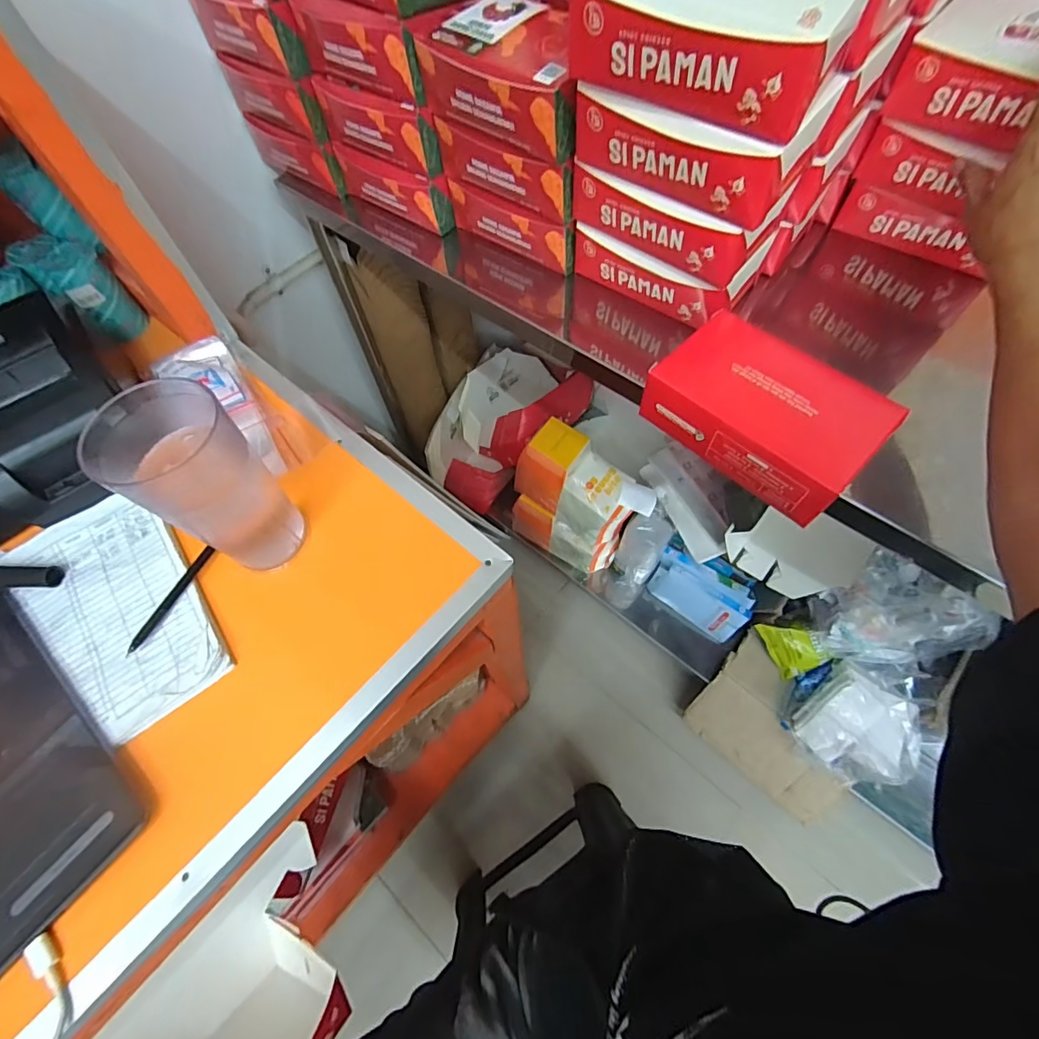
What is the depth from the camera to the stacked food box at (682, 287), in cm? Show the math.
Opposite edges: (575, 263), (761, 272)
True span parallel to the image plane ≈ 20.2 cm
Span in the image = √((761 − 575)² + (272 − 263)²) = 186 px
Focal length ≈ 490 px
Depth = focal length × true span / span in the image = 490 × 20.2 / 186 = 53.2 cm
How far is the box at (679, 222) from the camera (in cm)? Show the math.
Opposite edges: (574, 194), (778, 225)
True span parallel to the image plane ≈ 19.8 cm
Span in the image = √((778 − 574)² + (225 − 194)²) = 206 px
Depth = focal length × true span / span in the image = 490 × 19.8 / 206 = 47.1 cm
